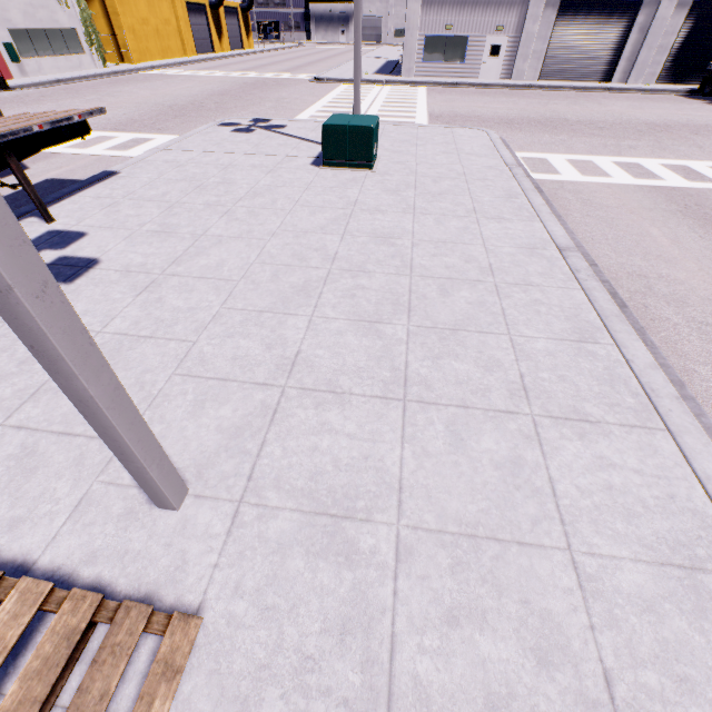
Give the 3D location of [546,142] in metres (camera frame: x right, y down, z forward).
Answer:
(6.99, -7.81, 13.05)

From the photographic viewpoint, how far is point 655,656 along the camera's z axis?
7.09 feet

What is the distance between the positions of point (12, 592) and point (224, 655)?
4.11ft

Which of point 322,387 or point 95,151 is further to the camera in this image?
point 95,151

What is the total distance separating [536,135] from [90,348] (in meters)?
17.2

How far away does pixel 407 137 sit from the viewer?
12234 mm

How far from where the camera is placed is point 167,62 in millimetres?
33219

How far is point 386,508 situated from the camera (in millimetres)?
2799

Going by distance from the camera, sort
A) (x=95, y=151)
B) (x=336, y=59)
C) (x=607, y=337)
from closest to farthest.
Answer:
(x=607, y=337) < (x=95, y=151) < (x=336, y=59)

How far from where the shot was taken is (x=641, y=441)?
10.8 feet

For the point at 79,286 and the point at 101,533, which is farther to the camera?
the point at 79,286

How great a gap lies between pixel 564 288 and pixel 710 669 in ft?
14.2

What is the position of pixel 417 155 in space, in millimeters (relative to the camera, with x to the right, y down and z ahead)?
(1829, -5949, 10547)

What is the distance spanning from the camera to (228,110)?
17000mm

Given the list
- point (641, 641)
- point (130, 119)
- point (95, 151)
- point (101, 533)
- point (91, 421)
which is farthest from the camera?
point (130, 119)

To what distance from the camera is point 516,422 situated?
3436 millimetres

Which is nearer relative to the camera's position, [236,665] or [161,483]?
[236,665]

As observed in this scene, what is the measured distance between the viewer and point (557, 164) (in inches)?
434

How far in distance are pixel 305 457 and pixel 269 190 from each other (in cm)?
705

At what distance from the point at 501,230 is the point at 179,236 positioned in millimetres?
5886

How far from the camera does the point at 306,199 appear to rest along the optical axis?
25.4 feet

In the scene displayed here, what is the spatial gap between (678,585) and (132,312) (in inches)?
237

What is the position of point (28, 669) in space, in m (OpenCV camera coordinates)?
(-1.71, 1.63, 1.85)
